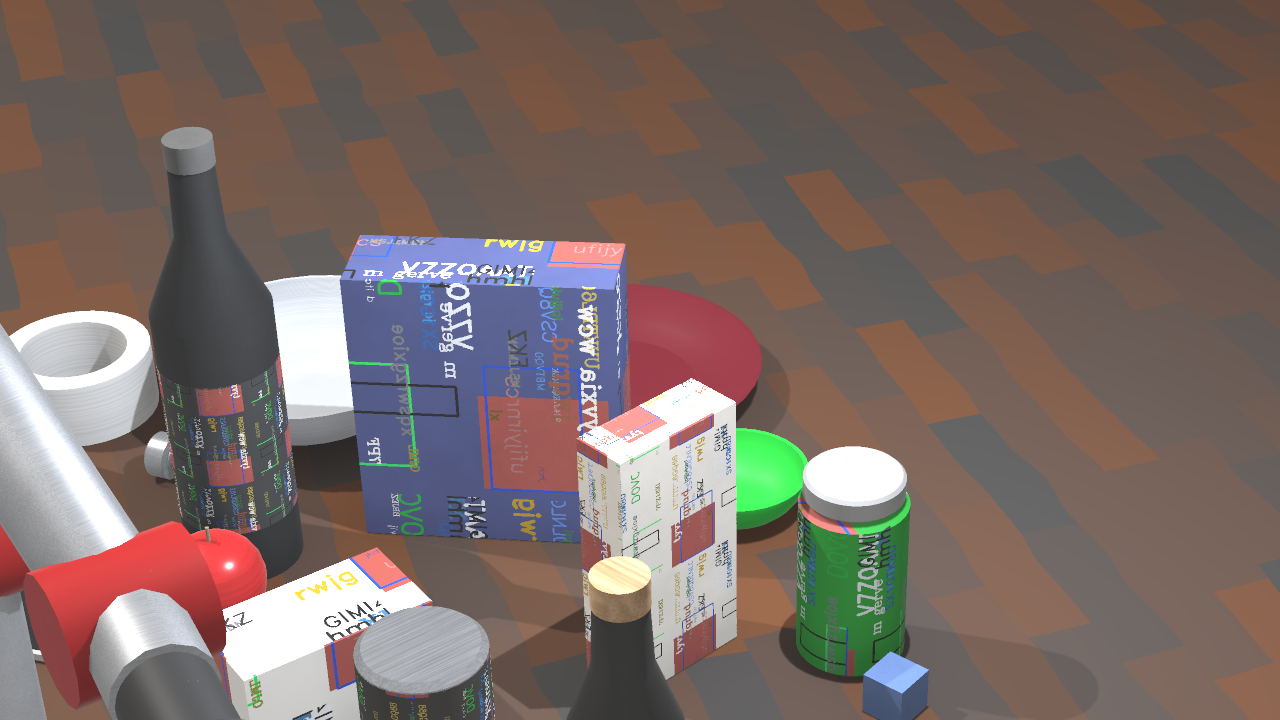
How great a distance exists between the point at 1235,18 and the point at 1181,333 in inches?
23.76

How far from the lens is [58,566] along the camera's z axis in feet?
3.42

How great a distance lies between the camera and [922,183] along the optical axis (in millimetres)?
1931

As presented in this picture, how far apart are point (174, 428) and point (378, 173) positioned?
58.3 cm

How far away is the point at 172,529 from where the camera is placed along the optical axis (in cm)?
106.1

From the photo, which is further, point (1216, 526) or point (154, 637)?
point (1216, 526)

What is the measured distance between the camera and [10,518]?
106.4 centimetres

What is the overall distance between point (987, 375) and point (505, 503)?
0.39m

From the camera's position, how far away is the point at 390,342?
144.2 centimetres

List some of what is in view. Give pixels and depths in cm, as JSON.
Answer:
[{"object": "bottle", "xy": [221, 369], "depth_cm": 139.5}]

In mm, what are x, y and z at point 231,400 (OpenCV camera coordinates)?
(-250, 25, 1407)

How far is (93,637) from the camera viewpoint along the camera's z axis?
1021 mm

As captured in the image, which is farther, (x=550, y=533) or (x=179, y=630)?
(x=550, y=533)

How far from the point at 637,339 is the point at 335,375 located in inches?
8.88

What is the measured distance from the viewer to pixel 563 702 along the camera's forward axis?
1372 mm

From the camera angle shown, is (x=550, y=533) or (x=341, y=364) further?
(x=341, y=364)

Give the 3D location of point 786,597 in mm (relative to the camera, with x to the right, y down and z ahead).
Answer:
(93, 150, 1454)

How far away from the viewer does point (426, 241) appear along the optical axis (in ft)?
4.79
